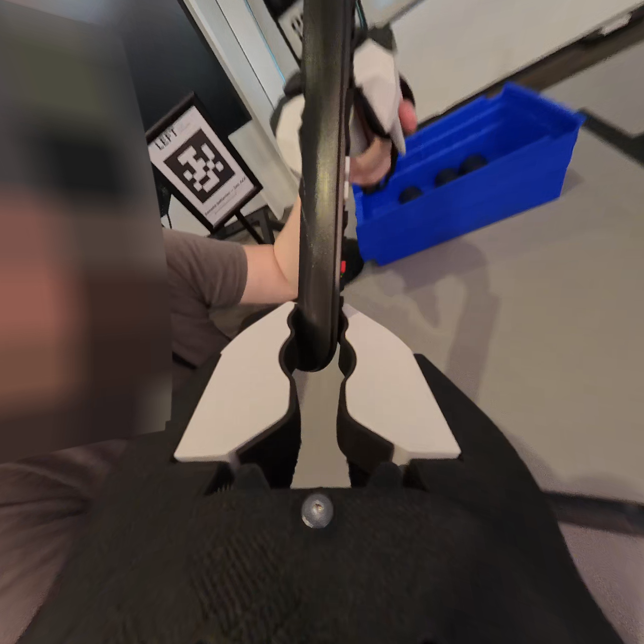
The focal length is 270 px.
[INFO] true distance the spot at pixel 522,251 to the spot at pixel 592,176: 15.3 centimetres
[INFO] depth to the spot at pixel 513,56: 204.6 centimetres
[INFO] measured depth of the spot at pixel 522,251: 36.1 centimetres
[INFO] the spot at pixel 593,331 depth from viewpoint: 27.0 centimetres
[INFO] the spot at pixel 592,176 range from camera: 37.6 centimetres
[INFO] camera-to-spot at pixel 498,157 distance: 49.5 centimetres
